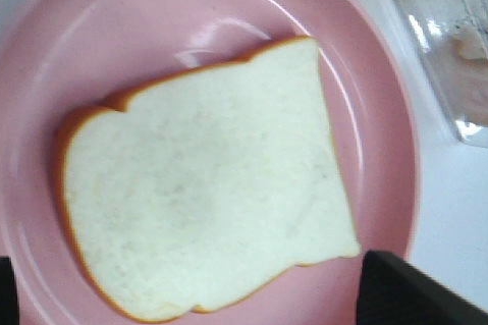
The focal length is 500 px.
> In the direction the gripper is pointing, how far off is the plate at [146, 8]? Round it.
5 inches.
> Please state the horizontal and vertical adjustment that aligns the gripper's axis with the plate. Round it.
1 inch to the left, 2 inches up.
